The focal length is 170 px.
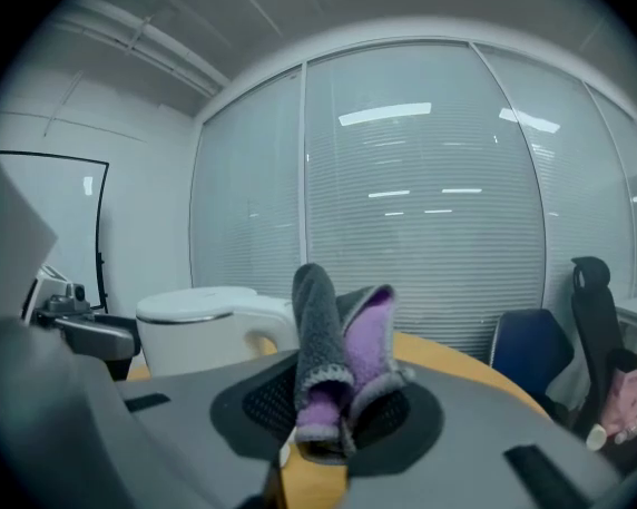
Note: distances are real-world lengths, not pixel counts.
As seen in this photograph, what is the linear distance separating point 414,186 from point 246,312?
2.331ft

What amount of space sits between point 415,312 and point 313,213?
0.616 metres

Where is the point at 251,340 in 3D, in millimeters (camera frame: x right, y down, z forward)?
(-62, 76, 136)

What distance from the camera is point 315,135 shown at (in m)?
0.771

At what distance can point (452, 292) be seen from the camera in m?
0.523

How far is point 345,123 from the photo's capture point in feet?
2.317

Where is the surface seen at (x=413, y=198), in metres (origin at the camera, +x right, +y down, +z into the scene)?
(0.370, -0.225, 0.590)

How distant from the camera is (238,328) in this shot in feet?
0.445

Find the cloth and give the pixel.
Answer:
(336,355)

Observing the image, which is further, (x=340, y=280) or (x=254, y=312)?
(x=340, y=280)

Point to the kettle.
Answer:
(203, 326)

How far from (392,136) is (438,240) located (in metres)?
0.488

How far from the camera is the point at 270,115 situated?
903mm

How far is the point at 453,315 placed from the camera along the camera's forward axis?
1.693ft

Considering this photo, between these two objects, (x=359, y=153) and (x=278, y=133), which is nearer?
(x=359, y=153)

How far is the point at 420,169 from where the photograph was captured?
0.576 metres

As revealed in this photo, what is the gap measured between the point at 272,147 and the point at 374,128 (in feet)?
1.855

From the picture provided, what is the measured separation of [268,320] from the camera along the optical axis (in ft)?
0.433

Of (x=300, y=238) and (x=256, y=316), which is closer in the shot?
(x=256, y=316)
